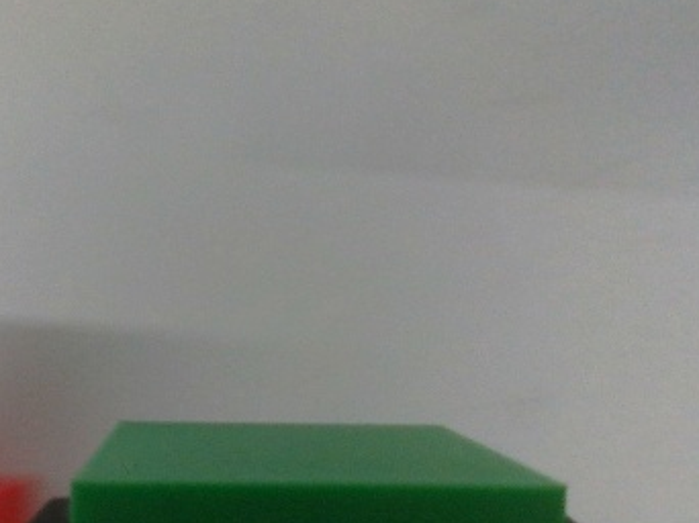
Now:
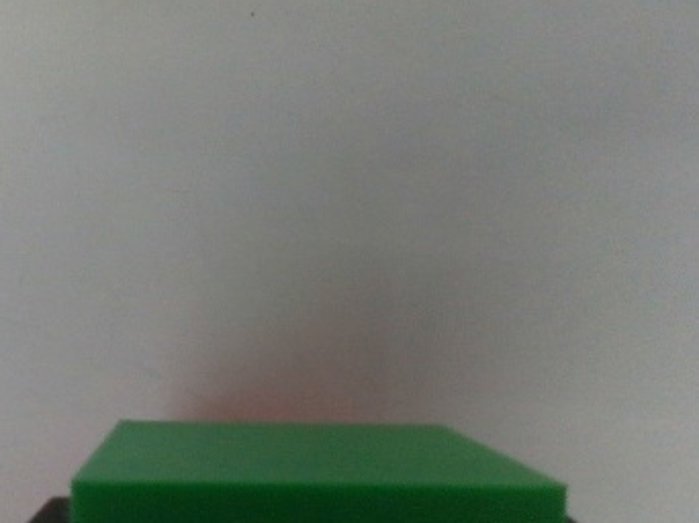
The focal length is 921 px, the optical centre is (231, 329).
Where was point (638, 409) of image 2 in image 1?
hidden
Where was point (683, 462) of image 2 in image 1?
hidden
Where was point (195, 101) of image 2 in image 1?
out of view
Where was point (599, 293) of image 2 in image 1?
[190, 371]
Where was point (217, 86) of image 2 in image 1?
out of view
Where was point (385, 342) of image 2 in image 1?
[25, 408]
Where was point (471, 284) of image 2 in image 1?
[92, 365]
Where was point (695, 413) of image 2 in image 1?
hidden
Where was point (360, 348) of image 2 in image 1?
[6, 413]
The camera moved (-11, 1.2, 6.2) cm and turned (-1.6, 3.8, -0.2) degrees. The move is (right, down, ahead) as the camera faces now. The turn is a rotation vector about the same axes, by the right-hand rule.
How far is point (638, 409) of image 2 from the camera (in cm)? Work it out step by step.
Same point in image 1: hidden, so can't triangulate
Depth by eye ~ 20.0 cm
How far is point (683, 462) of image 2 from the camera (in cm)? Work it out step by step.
Same point in image 1: hidden, so can't triangulate
Depth by eye ~ 20.0 cm
